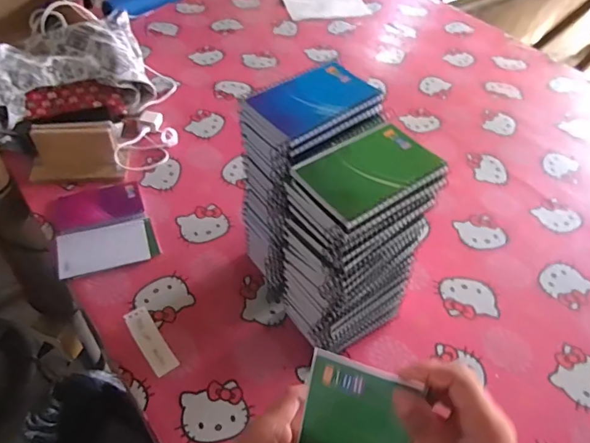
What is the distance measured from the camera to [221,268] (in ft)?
2.22

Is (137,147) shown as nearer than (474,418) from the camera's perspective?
No

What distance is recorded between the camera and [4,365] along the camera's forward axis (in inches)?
52.62

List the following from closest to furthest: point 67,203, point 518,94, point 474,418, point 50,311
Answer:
point 474,418 → point 67,203 → point 50,311 → point 518,94

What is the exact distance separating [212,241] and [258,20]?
745 millimetres

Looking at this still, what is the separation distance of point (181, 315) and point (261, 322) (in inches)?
4.43

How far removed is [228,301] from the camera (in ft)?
2.10

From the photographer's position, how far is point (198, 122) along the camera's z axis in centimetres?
90.1

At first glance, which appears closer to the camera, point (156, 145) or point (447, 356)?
point (447, 356)

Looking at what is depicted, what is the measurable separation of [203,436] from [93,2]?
118.3 cm

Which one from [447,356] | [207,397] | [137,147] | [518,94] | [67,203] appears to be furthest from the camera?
[518,94]

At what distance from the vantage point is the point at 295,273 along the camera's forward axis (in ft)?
1.72

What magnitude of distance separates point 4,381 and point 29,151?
3.178 feet

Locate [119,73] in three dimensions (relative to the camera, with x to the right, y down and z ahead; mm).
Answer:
(-324, -268, 839)

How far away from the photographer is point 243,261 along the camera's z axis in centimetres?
69.1

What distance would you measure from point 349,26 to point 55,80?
73.1 centimetres

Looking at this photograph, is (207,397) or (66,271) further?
(66,271)

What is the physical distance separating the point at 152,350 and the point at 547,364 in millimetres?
527

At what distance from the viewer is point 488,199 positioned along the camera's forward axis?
0.82 meters

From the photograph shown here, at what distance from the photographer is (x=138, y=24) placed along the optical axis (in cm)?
111.3

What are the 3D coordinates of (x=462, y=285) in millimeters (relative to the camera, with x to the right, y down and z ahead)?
(249, 99, 691)

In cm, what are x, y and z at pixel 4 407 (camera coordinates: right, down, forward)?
(-92.6, 59.2, 135.3)

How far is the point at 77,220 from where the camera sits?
0.71 metres
